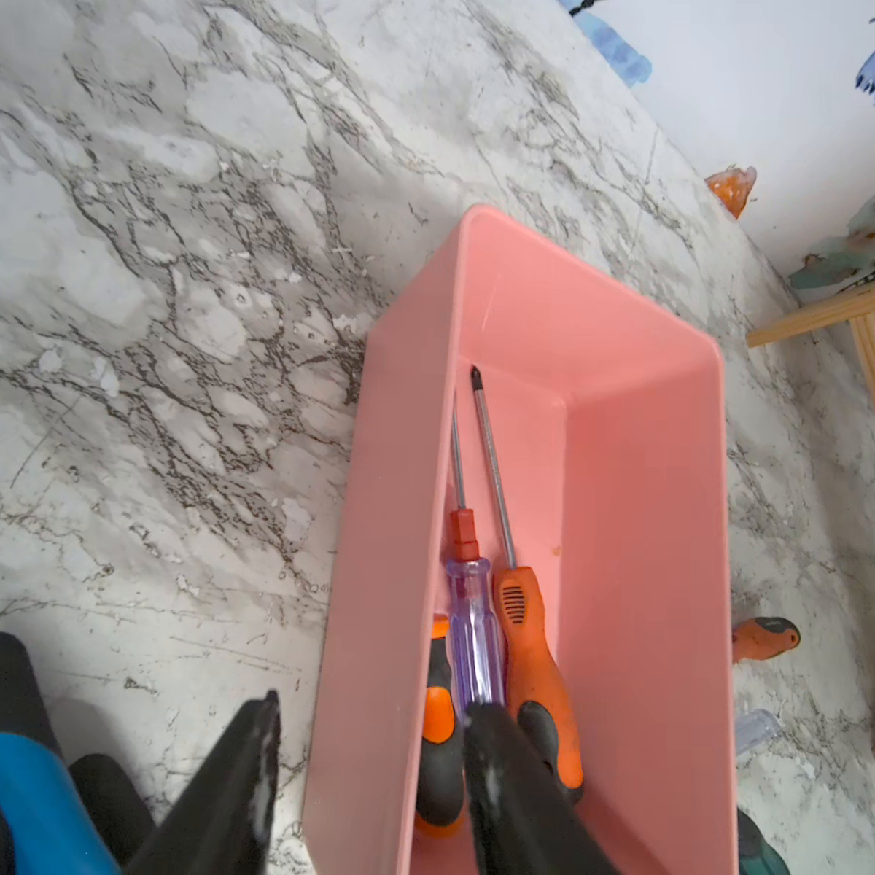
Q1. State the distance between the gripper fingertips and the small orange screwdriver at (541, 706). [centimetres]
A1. Roughly 13.9 cm.

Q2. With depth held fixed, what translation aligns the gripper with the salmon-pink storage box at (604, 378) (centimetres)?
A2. About 11.4 cm right and 0.8 cm up.

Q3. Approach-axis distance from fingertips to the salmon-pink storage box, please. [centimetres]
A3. Approximately 16.5 cm.

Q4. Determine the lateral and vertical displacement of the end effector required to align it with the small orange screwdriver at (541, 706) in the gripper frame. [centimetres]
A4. Move 7.1 cm right and 9.4 cm down.

